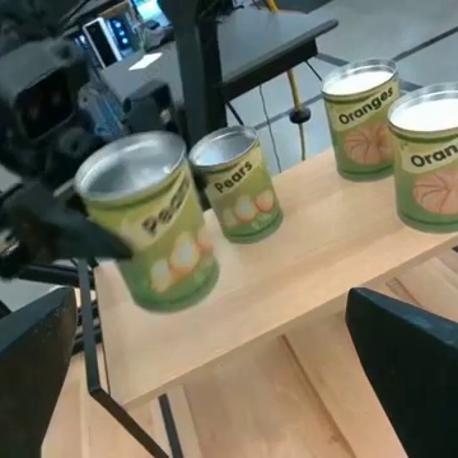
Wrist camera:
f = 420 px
### Compute the x-y correction (tool frame, no approach) needed to point the gripper at the green-labelled can at [440, 116]. Report lengths in inches. Leave out the unit. Count right and down as positive.
(6.9, -1.2)

### Is the shelf board at [341, 246] sitting left or right of the fingertips?
right

### Advance the TCP 6 in along its approach direction: would it remain short of the green-labelled can at [440, 116]?
Yes

